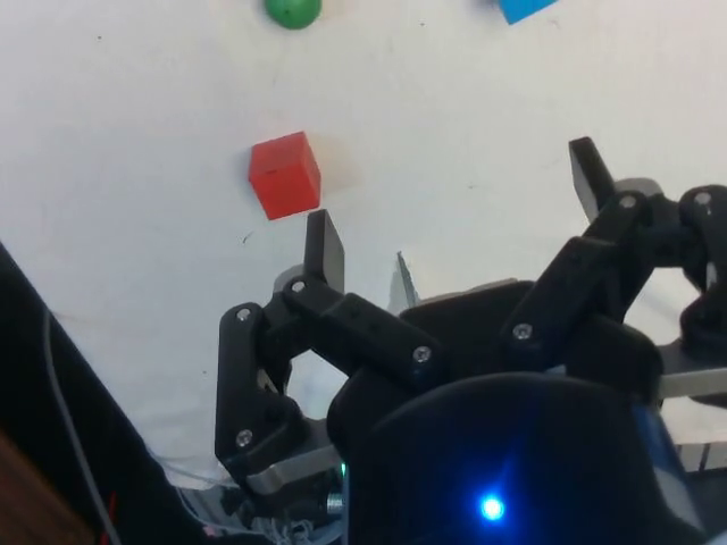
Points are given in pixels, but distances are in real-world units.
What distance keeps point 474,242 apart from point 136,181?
33.2 cm

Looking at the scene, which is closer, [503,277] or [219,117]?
[219,117]

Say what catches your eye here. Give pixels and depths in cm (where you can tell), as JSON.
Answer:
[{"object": "blue block", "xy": [524, 8]}, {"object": "red block", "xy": [285, 174], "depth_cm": 57.9}, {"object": "green ball", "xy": [292, 10]}, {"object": "white cloth", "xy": [477, 102], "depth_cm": 59.8}]

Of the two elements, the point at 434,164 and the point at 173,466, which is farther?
the point at 173,466

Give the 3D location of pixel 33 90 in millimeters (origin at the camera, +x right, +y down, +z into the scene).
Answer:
(-274, -161, 575)

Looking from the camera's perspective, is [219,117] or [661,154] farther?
[661,154]

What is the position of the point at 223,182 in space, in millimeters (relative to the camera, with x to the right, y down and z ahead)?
(-133, -95, 643)

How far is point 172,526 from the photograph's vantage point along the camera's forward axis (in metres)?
1.16

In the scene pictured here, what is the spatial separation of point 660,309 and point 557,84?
32.3 centimetres

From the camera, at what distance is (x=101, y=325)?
76.5cm

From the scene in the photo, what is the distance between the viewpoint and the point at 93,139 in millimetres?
608

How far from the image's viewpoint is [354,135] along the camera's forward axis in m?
0.61

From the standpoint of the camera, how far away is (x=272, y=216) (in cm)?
60.9

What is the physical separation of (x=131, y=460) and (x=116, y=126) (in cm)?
71.2

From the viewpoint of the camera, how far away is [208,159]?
2.055ft

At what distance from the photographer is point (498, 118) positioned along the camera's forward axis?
60.9 cm

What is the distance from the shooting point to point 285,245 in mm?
697

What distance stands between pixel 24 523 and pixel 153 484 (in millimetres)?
202
